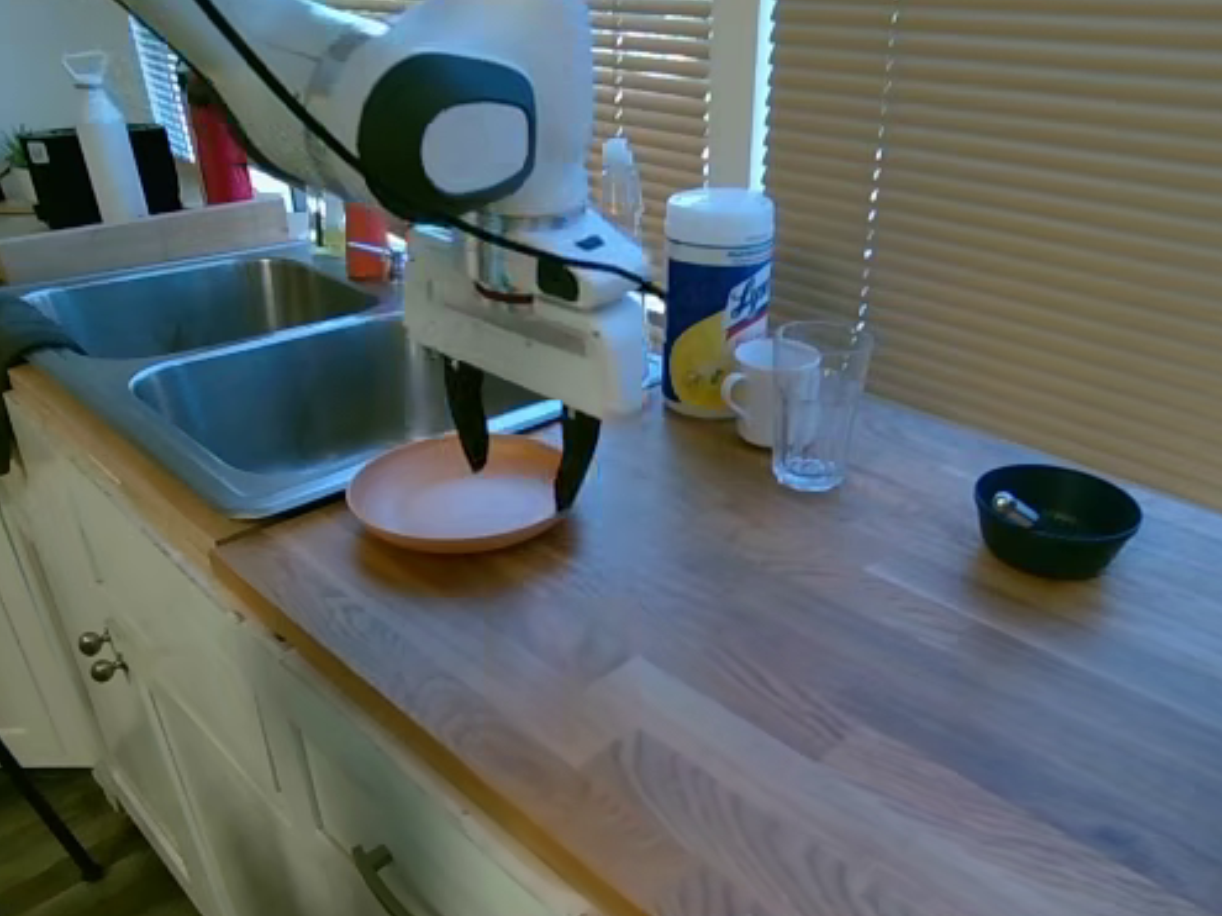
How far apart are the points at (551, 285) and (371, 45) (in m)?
0.161
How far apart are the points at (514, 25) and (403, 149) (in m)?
0.098
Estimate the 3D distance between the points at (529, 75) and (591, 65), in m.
0.053
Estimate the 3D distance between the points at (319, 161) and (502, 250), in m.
0.117
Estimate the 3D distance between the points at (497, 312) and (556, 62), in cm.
16.7
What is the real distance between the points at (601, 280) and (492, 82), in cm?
12.4
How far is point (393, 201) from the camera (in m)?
0.506
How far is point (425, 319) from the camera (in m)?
0.697
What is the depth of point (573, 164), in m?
0.584
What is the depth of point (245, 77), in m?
0.528
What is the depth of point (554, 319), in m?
0.626
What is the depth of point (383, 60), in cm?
47.8
